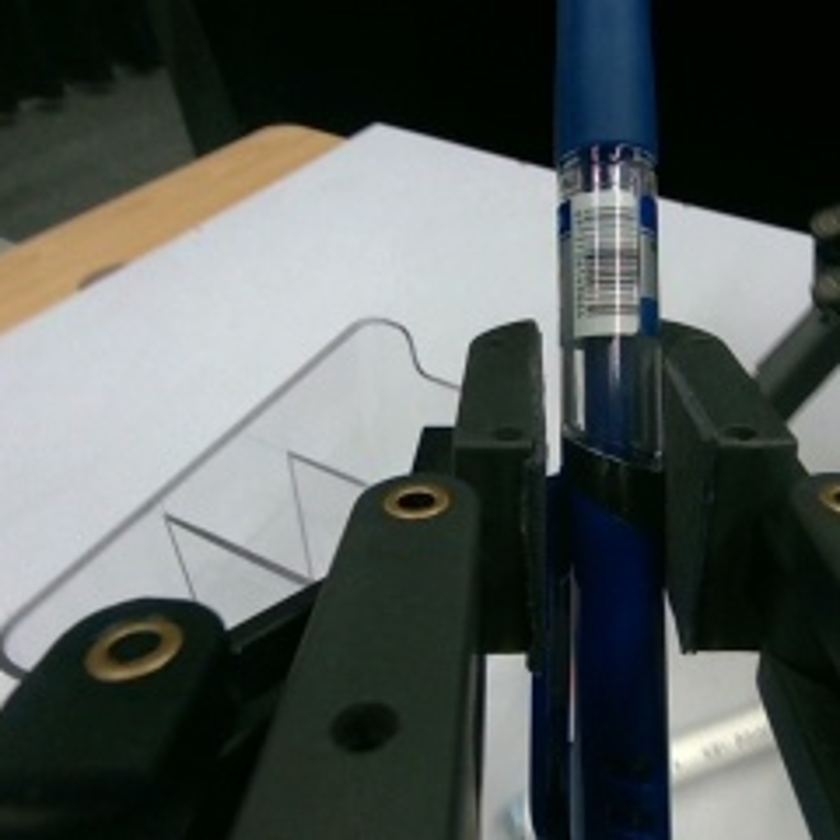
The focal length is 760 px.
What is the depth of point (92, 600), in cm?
15.7
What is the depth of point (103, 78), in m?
2.184
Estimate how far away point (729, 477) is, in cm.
6.8
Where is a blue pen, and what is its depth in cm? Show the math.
Pixel: (610, 481)
Opposite edges: (564, 419), (659, 417)
Span in the image = √((659 − 564)² + (419 − 417)²) = 95 px
Actual span ≈ 1.0 cm
Distance = focal length × actual span ÷ span in the image = 760 × 1.0 ÷ 95 = 8.0 cm
